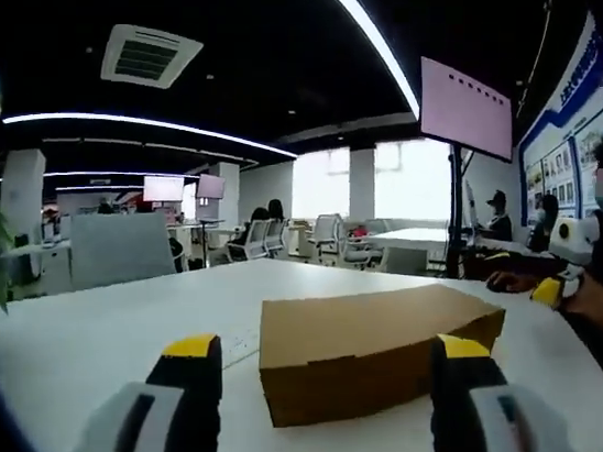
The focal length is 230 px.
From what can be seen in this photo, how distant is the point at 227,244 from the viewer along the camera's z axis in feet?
9.910

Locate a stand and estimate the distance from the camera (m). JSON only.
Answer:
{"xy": [456, 197], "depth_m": 0.846}

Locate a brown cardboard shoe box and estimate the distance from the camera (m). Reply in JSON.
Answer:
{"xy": [375, 345], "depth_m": 0.179}

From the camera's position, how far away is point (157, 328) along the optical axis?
35.9cm

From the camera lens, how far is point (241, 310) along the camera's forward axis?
1.570 ft

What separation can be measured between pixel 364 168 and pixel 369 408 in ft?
17.154

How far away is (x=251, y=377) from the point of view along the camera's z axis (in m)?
0.253

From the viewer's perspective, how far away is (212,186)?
3.419m

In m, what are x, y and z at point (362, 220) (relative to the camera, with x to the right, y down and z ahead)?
(1.348, -0.128, 5.012)

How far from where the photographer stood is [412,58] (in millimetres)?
1926

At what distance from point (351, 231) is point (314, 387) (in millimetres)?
4781

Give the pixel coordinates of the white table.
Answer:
(84, 345)

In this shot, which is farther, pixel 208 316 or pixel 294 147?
pixel 294 147

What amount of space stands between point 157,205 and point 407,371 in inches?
140.50

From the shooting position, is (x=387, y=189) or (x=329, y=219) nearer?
(x=329, y=219)

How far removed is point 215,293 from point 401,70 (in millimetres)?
2662

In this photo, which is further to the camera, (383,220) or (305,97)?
(383,220)

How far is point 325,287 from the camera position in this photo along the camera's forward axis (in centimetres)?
65.0

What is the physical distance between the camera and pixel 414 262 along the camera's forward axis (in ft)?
9.720

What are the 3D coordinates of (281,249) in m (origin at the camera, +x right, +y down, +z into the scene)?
(-0.338, 0.380, 3.823)
